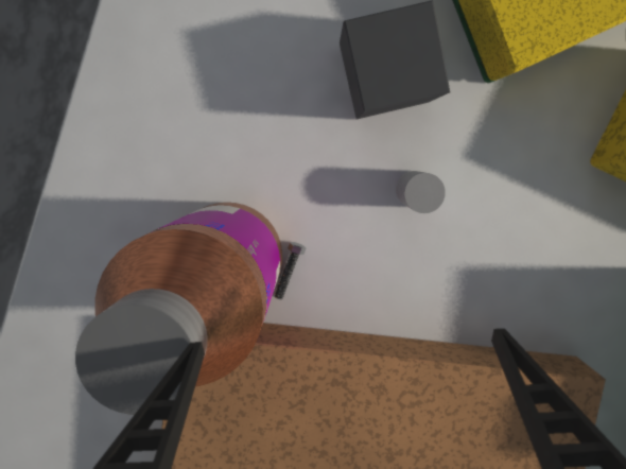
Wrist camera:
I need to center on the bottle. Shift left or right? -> left
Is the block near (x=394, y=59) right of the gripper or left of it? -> right
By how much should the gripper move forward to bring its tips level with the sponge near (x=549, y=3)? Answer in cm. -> 12.7 cm
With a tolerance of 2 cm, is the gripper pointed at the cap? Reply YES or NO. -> NO
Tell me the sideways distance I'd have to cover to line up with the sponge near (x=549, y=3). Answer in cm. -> right: 9.0 cm
